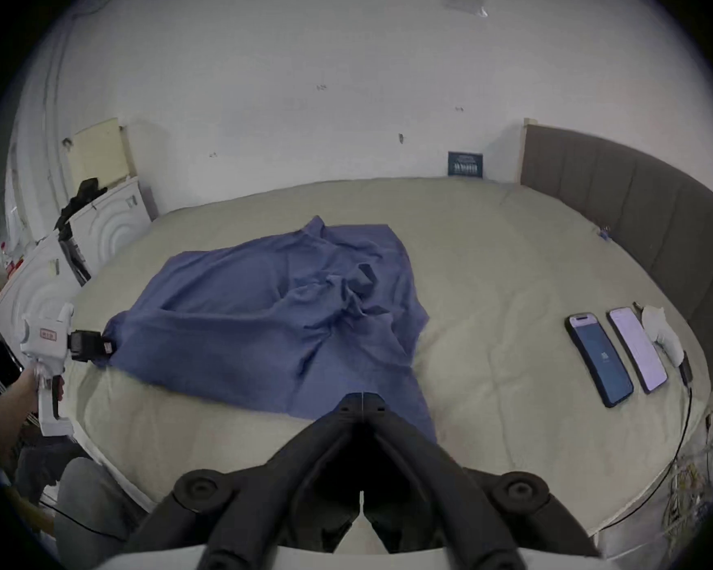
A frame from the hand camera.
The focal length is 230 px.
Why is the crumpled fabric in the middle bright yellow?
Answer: The crumpled fabric is actually a purplish blue, not yellow.
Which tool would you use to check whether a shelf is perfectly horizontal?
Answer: A spirit level
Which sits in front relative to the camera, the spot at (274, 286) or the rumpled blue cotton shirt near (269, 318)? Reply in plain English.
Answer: That would be the rumpled blue cotton shirt near (269, 318).
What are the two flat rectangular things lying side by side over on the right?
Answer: Two smartphones
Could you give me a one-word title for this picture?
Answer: Laundry
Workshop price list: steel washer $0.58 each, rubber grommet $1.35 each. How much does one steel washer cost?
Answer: $0.58
